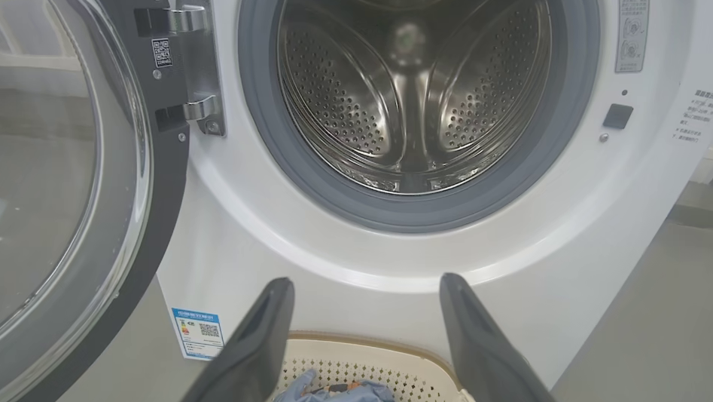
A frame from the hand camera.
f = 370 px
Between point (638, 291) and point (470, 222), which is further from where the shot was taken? Point (638, 291).
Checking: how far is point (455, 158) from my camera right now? 430 mm.
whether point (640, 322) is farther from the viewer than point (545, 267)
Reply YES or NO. YES.
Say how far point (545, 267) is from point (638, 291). 614 mm.
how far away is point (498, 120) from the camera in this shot 398 mm.
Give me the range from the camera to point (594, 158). 367 mm.
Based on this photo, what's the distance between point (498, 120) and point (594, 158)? 104 mm.
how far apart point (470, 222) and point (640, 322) 609 mm.
